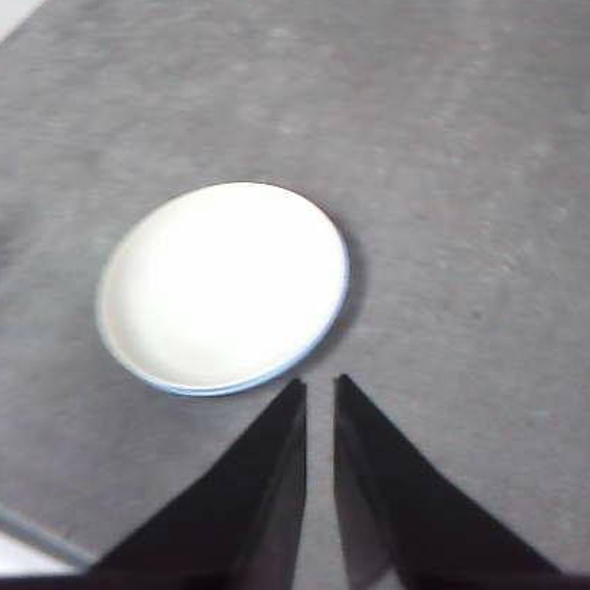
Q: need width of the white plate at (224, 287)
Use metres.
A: 0.202 m
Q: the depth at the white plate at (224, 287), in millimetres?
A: 549 mm
